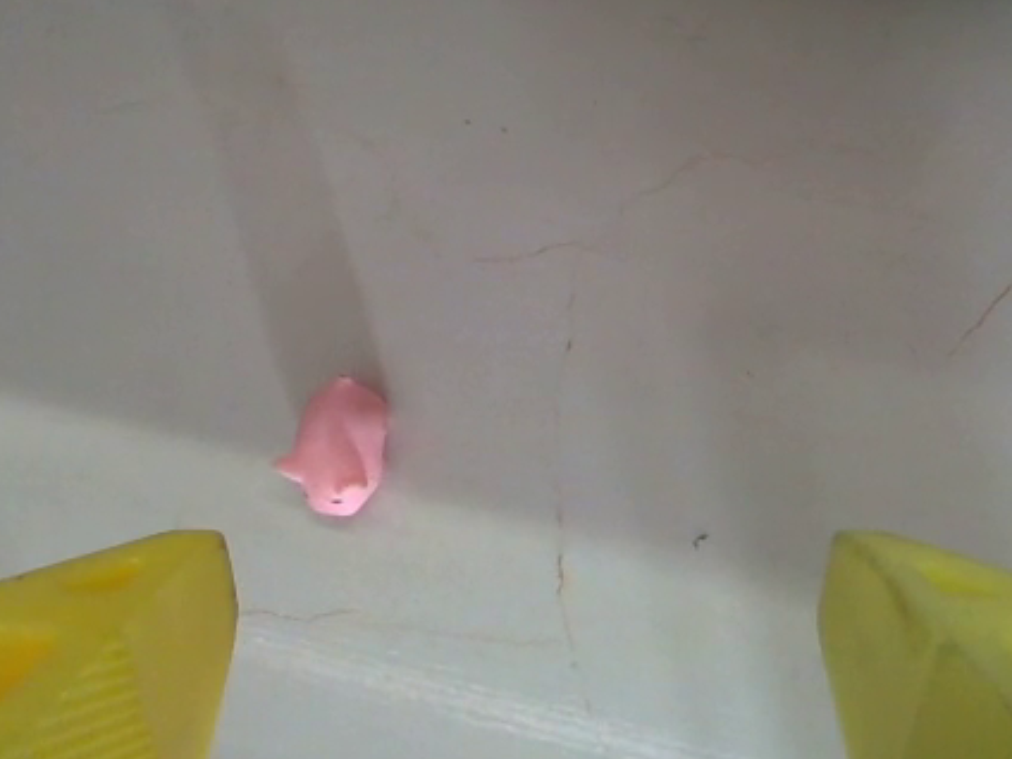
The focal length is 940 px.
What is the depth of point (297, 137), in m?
0.35
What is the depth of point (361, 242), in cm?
34.4
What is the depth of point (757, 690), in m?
0.30
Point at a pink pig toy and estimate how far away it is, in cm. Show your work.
Location: (342, 433)
Edges: (309, 505), (372, 393)
Size in the image = √((372 - 309)² + (505 - 393)²) = 129 px
Real size ≈ 4.3 cm
Distance from the camera = focal length × real size / size in the image = 940 × 4.3 / 129 = 31.3 cm
